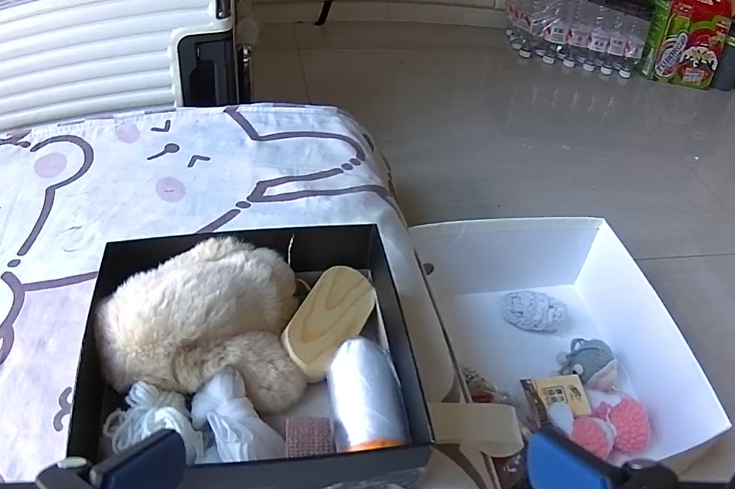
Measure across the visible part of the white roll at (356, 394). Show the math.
Physical size ≈ 4.3 cm
Edges: (330, 399), (398, 387)
Size in the image = √((398 − 330)² + (399 − 387)²) = 69 px
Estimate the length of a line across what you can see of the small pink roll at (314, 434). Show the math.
Physical size ≈ 2.8 cm
Edges: (284, 437), (332, 433)
Size in the image = √((332 − 284)² + (437 − 433)²) = 48 px
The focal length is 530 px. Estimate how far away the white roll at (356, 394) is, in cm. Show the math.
Depth = focal length × physical size / size in the image = 530 × 4.3 / 69 = 33.0 cm
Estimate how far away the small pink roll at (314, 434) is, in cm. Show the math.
Depth = focal length × physical size / size in the image = 530 × 2.8 / 48 = 30.9 cm
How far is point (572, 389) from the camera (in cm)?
55.2
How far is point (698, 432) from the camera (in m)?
0.456
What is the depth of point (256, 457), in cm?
28.7
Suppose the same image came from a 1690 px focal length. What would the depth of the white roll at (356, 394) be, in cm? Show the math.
Depth = focal length × physical size / size in the image = 1690 × 4.3 / 69 = 105.3 cm
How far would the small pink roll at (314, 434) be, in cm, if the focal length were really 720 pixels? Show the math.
Depth = focal length × physical size / size in the image = 720 × 2.8 / 48 = 42.0 cm
